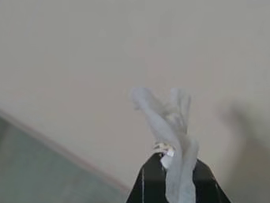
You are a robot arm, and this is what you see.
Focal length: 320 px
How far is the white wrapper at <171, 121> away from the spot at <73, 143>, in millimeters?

About 276 millimeters.

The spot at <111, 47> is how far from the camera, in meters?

About 0.365 meters.

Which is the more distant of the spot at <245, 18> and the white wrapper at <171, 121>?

The spot at <245, 18>.

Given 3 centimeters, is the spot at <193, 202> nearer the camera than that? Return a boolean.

False

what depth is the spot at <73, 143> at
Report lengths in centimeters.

About 36.4 centimeters.

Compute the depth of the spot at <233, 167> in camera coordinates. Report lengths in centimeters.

About 24.3 centimeters.

